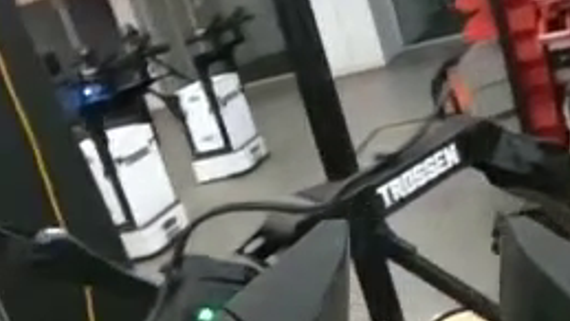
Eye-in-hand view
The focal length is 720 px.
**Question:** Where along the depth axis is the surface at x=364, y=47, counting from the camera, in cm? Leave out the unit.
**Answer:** 601

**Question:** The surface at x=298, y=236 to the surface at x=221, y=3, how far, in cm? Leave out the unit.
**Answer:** 534

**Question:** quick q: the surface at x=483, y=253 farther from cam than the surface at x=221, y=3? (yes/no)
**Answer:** no

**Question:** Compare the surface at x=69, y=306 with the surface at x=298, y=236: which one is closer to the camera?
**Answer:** surface at x=298, y=236

